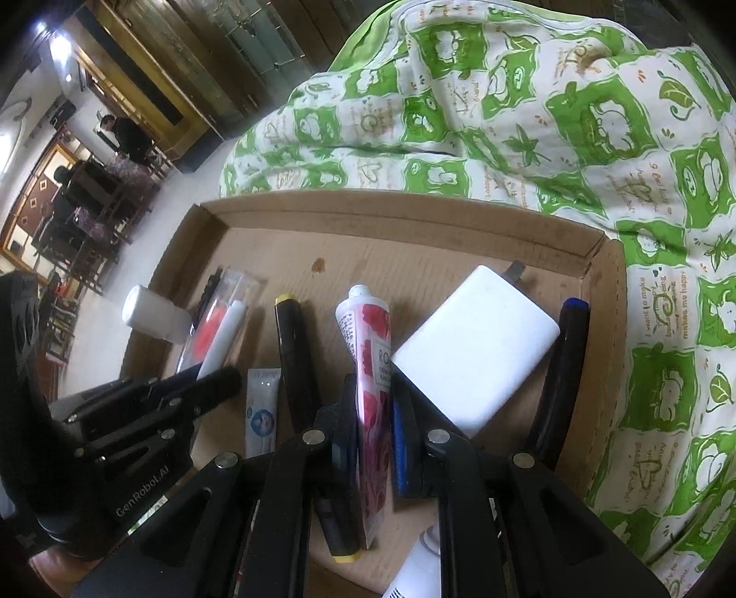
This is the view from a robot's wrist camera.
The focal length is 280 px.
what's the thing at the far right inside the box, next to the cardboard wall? a black marker with a blue end
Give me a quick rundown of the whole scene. A black robot gripper is reaching over a shallow cardboard box holding markers, tubes and a few white items. A green and white printed cloth lies beside and behind the box. In the background there's a room with chairs and a seated person in dark clothing.
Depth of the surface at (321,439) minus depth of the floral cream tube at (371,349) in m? -0.025 metres
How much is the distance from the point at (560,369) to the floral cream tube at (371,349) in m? 0.078 metres
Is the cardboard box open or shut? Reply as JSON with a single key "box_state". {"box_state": "open"}
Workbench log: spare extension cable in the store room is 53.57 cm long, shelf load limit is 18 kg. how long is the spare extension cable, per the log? 53.57 cm
